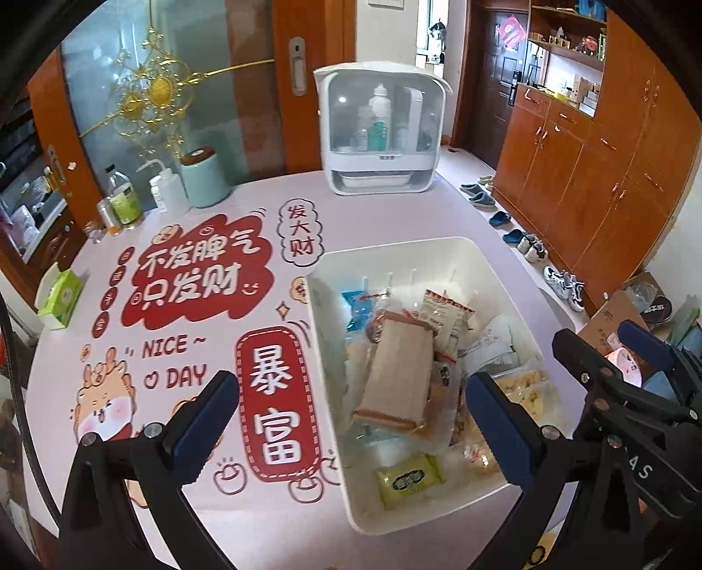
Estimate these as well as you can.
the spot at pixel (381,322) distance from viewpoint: 0.297 m
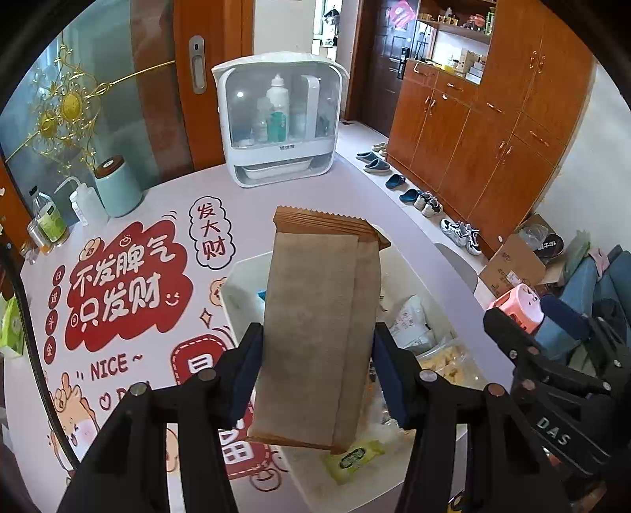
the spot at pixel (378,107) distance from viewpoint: 2.425 m
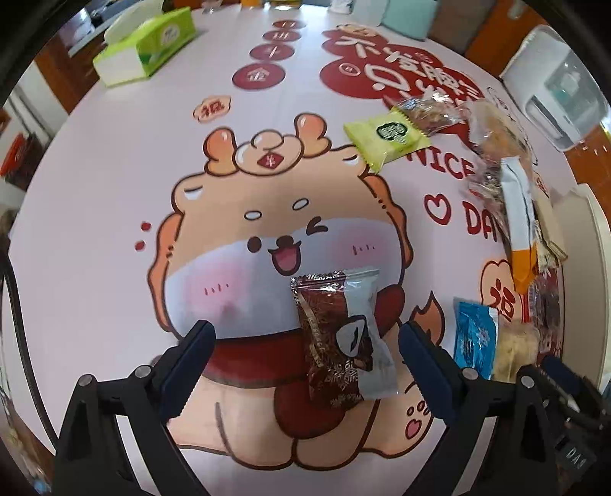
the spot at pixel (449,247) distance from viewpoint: 0.157 m
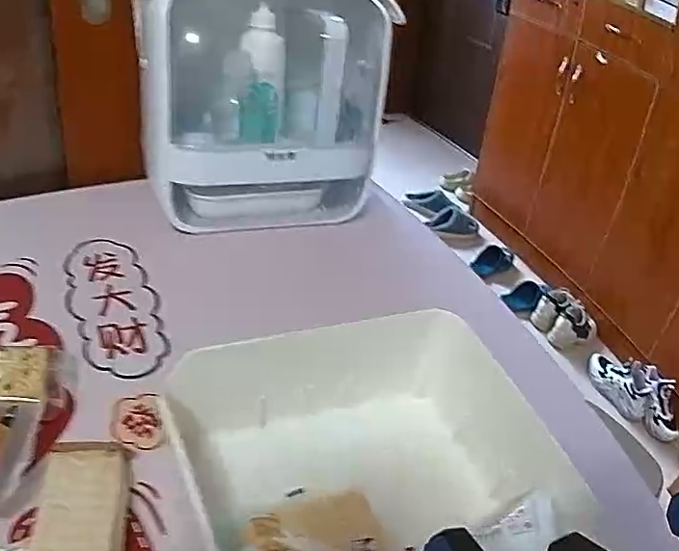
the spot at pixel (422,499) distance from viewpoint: 0.416 m
